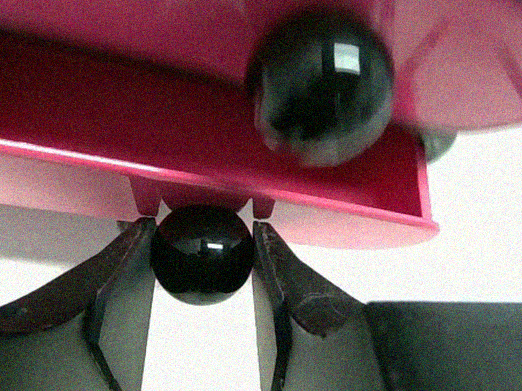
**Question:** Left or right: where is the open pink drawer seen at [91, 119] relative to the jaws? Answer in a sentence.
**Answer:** In the photo, the open pink drawer seen at [91, 119] is found to the left of the gripper.

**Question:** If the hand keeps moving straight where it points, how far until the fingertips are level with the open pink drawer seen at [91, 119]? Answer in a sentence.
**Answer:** The approach depth from the fingertips to the open pink drawer seen at [91, 119] is about 0.036m.

